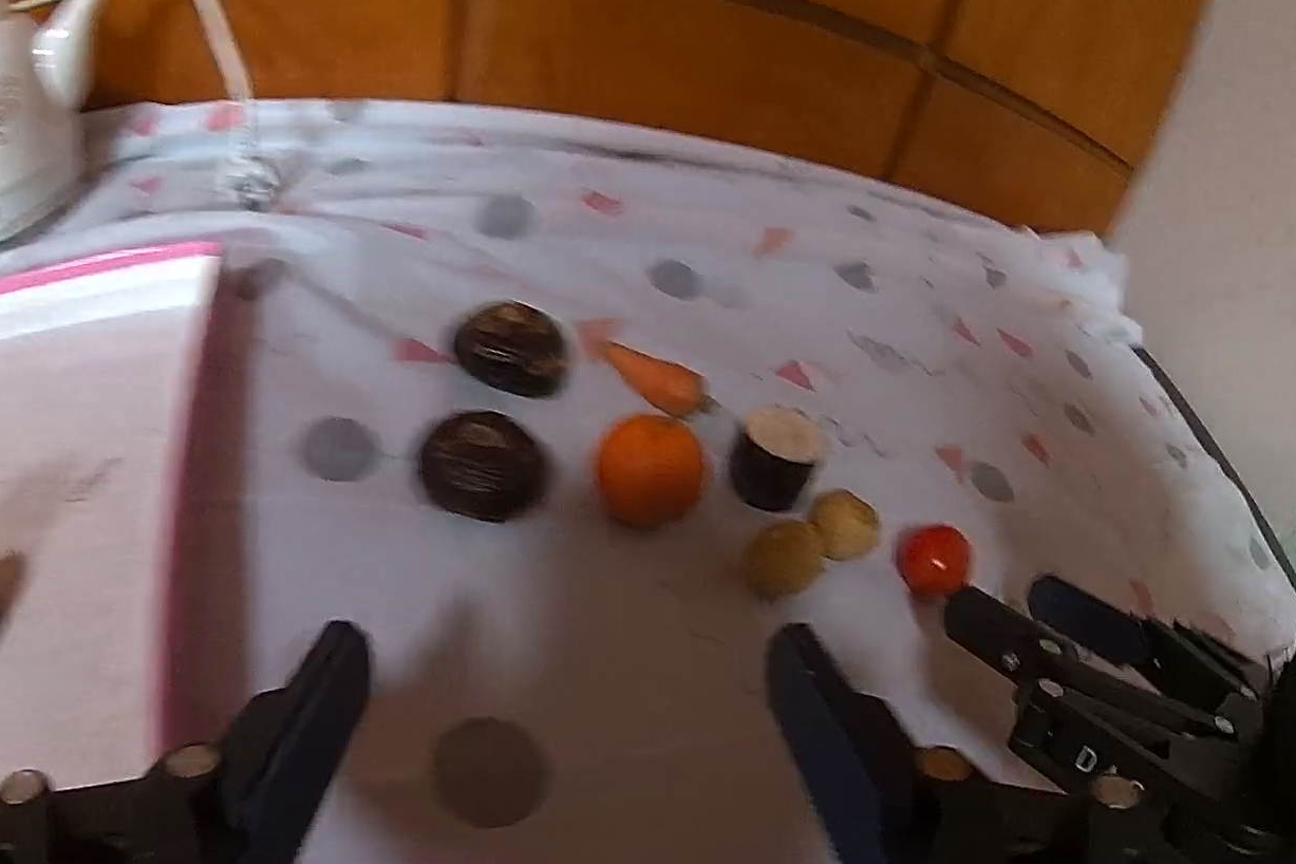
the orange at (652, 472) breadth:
1.4 in
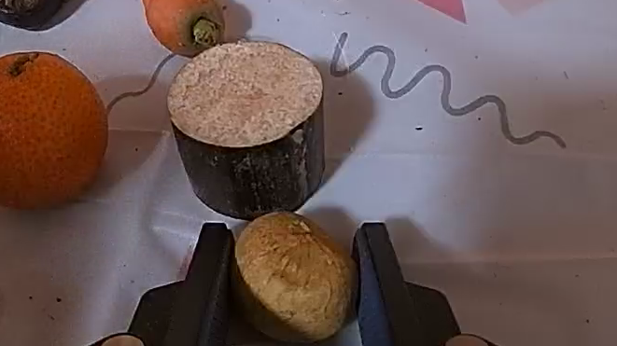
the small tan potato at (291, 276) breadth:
0.9 in
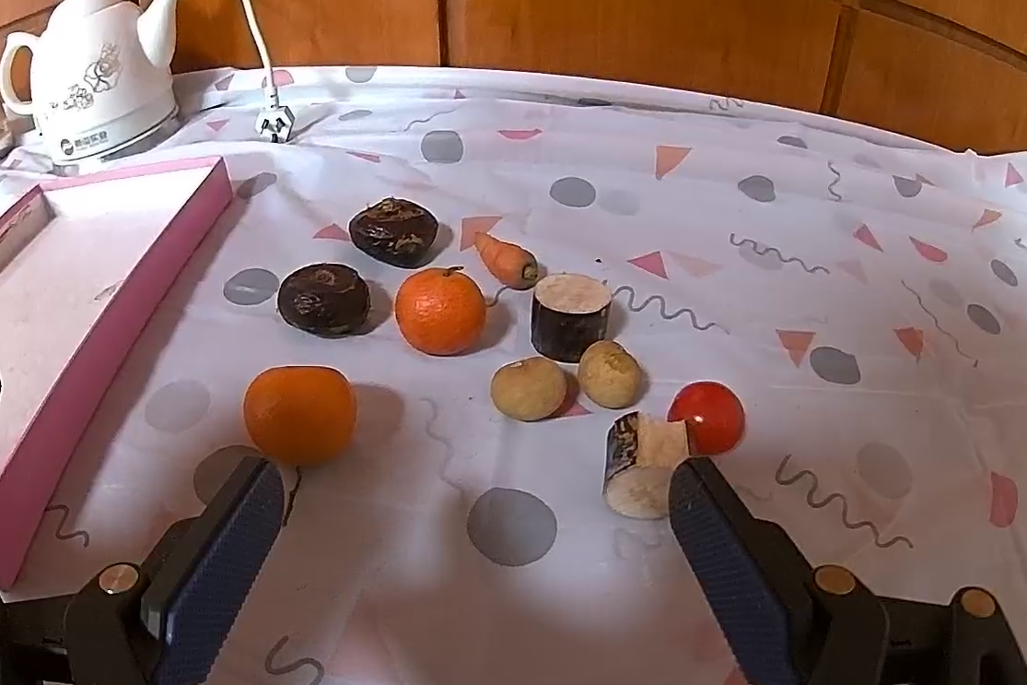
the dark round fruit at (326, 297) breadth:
1.7 in
